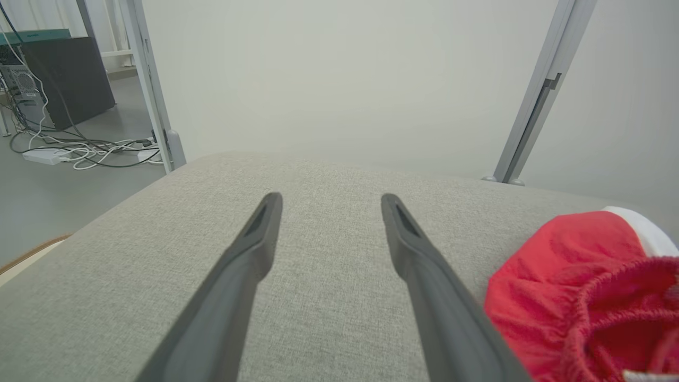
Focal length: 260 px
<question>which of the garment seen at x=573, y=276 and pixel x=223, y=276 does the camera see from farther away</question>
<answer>The garment seen at x=573, y=276</answer>
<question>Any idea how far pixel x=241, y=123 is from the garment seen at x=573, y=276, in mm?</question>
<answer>About 792 mm</answer>
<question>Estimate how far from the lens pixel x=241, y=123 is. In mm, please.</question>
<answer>About 777 mm</answer>
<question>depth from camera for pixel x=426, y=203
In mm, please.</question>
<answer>About 331 mm</answer>
